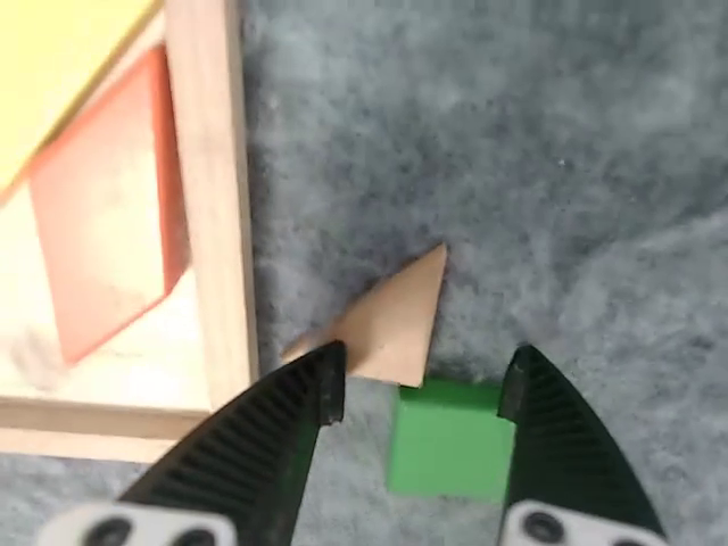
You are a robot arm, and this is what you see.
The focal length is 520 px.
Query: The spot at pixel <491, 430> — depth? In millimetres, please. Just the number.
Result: 126
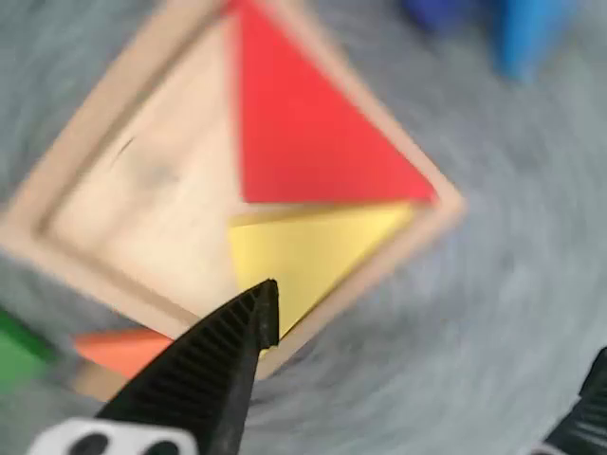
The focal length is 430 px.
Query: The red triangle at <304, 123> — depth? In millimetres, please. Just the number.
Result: 154
